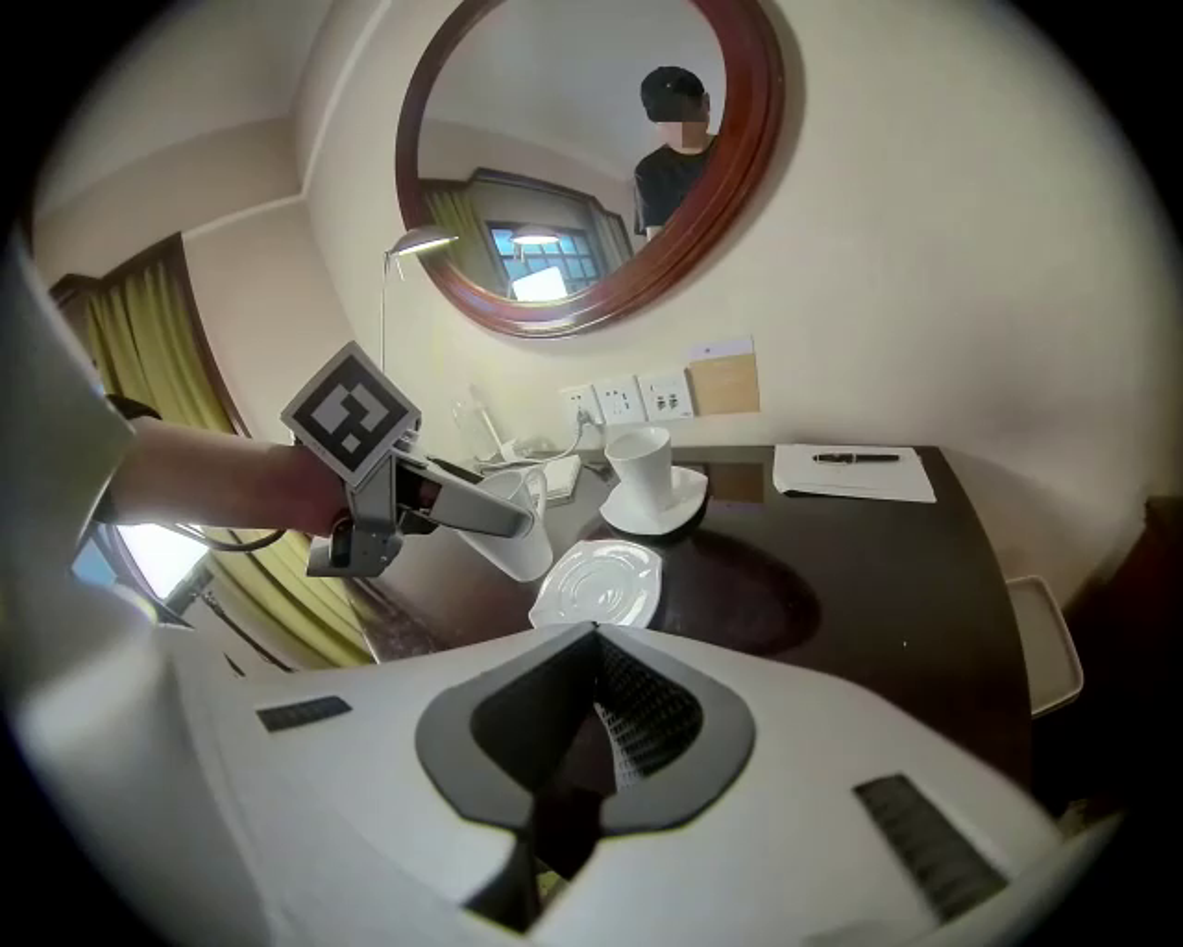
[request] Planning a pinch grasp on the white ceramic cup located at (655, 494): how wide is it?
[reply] 6.6cm
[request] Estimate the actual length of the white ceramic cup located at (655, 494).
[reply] 10.9cm
